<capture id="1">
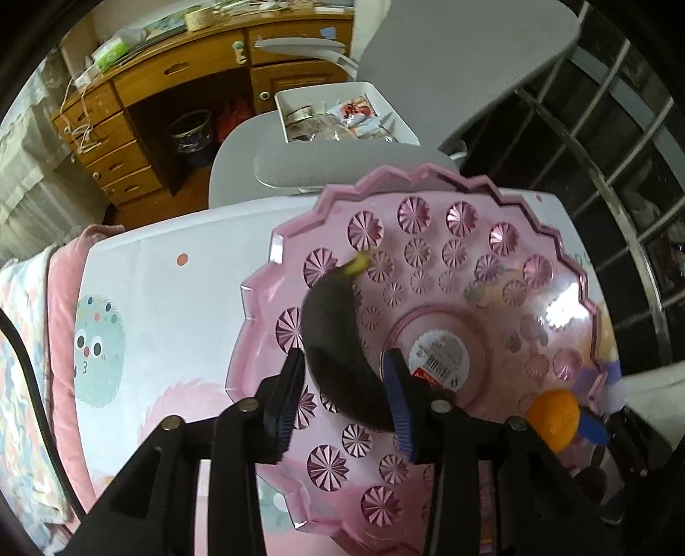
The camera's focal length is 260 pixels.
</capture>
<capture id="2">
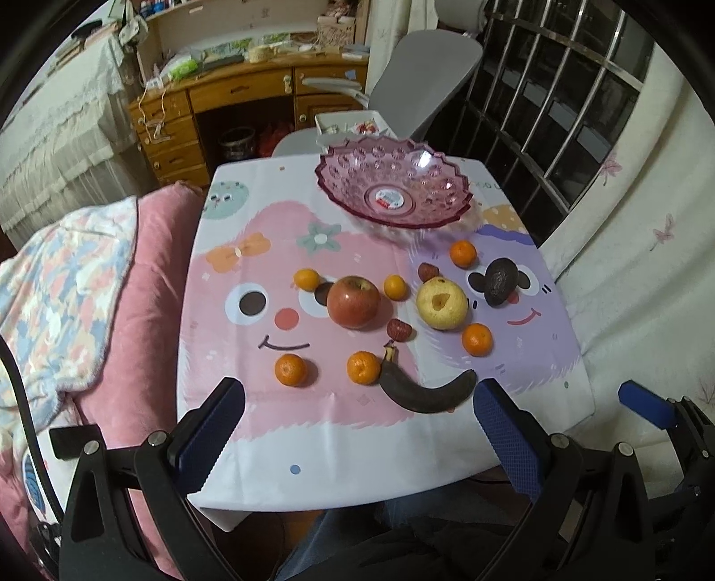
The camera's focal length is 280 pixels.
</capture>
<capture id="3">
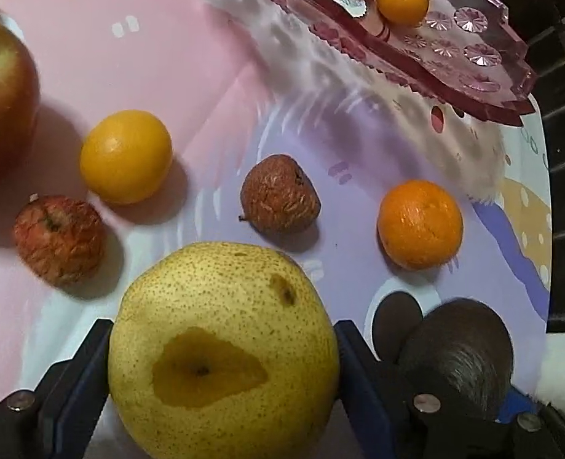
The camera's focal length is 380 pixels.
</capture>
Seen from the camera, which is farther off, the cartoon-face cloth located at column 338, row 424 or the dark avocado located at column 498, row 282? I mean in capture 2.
The dark avocado.
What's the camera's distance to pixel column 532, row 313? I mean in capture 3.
Approximately 261 mm.
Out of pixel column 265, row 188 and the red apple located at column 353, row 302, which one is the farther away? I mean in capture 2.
Pixel column 265, row 188.
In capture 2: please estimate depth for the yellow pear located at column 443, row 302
Approximately 347 mm.
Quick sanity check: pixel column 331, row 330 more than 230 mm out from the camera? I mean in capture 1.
No.
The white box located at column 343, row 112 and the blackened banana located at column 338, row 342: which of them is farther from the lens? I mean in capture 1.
The white box.
